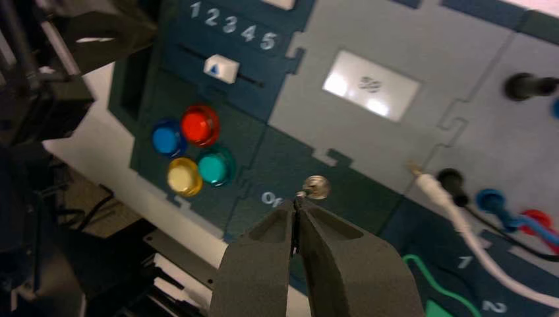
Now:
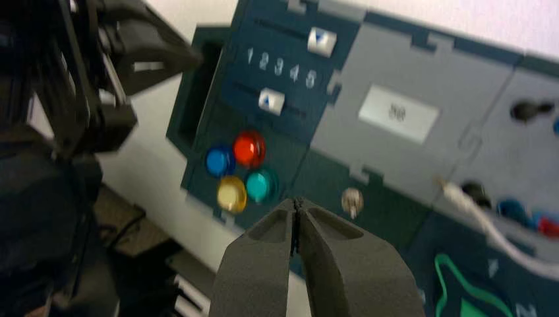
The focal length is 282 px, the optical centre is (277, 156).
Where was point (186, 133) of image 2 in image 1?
[129, 107]
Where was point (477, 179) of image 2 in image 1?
[457, 168]
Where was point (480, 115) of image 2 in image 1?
[468, 90]
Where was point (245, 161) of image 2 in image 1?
[197, 140]
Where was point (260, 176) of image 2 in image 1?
[214, 156]
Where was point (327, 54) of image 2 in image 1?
[287, 5]
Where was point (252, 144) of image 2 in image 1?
[203, 121]
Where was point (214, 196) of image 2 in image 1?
[165, 178]
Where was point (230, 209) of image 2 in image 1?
[183, 193]
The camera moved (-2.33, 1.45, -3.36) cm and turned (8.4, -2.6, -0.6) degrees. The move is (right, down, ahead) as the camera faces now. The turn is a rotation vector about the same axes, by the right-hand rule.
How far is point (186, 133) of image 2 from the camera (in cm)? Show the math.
Match in image 1: (129, 107)
Lens distortion: small
Without the rotation = (129, 107) rotated by (-8.4, 2.6, 0.6) degrees = (147, 148)
Parallax in x = 147 - 186 = -39 px
Pixels from centre = 147 - 277 = -130 px
Depth = (focal length * move right - pixels from centre * move ahead) / parallax = (282 * (-2.33) - (-130) * (-3.36)) / (-39) = (-657.06 - 436.8) / (-39) = -1093.86 / (-39) = 28.0 cm
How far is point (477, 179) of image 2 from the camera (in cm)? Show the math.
Match in image 1: (457, 168)
Lens distortion: small
Without the rotation = (457, 168) rotated by (-8.4, 2.6, 0.6) degrees = (479, 213)
Parallax in y = 213 - 179 = 34 px
Pixels from centre = 213 - 156 = 57 px
Depth = (focal length * move down - pixels from centre * move ahead) / parallax = (282 * 1.45 - 57 * (-3.36)) / 34 = (408.9 - (-191.52)) / 34 = 600.42 / 34 = 17.7 cm
